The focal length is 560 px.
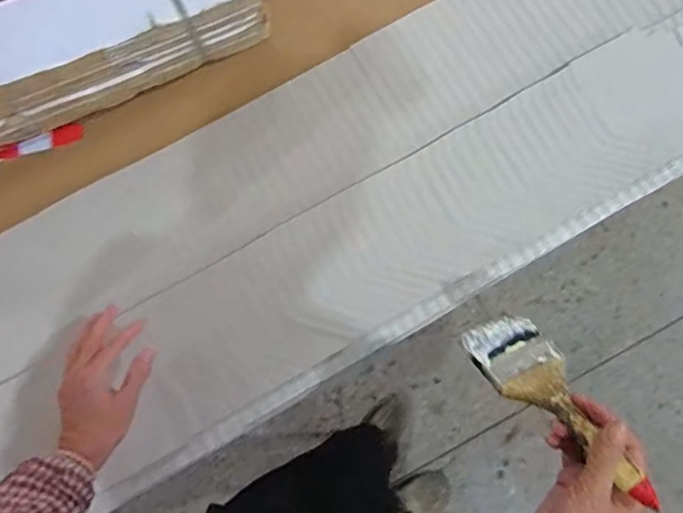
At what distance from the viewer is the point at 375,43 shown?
739 millimetres

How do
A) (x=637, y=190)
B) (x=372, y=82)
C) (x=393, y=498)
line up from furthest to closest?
1. (x=393, y=498)
2. (x=372, y=82)
3. (x=637, y=190)

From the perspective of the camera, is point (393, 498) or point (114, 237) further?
point (393, 498)

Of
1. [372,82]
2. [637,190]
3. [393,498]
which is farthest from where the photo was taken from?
[393,498]

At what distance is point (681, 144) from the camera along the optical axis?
0.61 m

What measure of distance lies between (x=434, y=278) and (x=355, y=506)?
0.36 m

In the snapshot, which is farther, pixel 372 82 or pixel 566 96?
pixel 372 82

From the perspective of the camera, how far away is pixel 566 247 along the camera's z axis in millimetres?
1338

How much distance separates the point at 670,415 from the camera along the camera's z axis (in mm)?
1221

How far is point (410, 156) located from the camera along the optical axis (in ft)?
2.27

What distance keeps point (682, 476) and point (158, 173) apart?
4.145ft

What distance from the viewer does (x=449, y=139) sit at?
684 millimetres

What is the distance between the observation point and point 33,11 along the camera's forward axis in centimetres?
71.6

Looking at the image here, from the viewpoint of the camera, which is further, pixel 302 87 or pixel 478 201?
pixel 302 87

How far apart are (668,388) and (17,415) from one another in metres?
1.26

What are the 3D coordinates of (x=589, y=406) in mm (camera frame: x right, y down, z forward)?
(198, 120, 422)

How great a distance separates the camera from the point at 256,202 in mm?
731

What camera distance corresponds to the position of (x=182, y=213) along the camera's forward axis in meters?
0.76

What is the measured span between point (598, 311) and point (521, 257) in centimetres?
80.3

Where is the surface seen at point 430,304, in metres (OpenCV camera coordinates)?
(0.107, 0.056, 0.651)

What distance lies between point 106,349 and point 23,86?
1.089 feet

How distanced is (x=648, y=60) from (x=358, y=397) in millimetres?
1002

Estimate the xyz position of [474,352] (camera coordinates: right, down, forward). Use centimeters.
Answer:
(11.9, 8.4, 48.1)
